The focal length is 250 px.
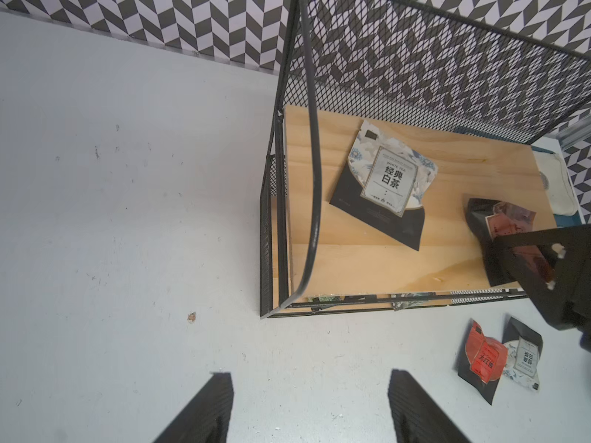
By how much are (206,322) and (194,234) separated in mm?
104

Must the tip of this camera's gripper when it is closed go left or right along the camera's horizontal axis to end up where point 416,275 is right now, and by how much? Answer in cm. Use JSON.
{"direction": "right", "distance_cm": 9.8}

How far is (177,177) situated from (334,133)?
8.89 inches

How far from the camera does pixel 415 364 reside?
13.77 inches

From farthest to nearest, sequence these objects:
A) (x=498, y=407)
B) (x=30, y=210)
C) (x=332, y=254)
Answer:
(x=498, y=407) → (x=30, y=210) → (x=332, y=254)

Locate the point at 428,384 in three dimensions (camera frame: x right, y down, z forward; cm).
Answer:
(18.9, 21.8, 34.5)

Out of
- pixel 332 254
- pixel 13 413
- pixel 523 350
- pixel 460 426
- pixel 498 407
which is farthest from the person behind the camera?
pixel 523 350

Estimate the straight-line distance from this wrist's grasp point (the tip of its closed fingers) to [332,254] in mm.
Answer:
108

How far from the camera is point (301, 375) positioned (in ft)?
1.00

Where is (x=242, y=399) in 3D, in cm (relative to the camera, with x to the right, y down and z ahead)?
(-6.2, 19.5, 28.0)

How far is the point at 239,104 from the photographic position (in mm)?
403

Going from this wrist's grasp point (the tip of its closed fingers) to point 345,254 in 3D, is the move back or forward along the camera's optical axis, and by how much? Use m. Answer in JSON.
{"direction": "forward", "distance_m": 0.101}

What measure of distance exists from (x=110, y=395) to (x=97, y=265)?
5.19 inches

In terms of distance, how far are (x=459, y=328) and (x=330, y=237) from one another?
1.089 feet

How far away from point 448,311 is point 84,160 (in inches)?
21.86

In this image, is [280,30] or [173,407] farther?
[280,30]

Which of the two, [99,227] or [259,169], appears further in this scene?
[259,169]

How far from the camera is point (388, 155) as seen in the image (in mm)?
225

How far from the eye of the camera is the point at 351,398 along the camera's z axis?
312 millimetres

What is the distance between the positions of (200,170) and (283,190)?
7.62 inches

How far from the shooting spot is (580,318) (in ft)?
0.51

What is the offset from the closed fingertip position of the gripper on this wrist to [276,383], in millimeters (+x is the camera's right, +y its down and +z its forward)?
(-23, 131, 202)

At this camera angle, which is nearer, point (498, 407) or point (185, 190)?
point (185, 190)

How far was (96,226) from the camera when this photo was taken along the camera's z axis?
295mm

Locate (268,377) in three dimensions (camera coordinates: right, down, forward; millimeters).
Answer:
(-33, 179, 295)

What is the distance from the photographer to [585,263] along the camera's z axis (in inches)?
6.05

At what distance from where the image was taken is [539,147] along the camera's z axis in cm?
59.6
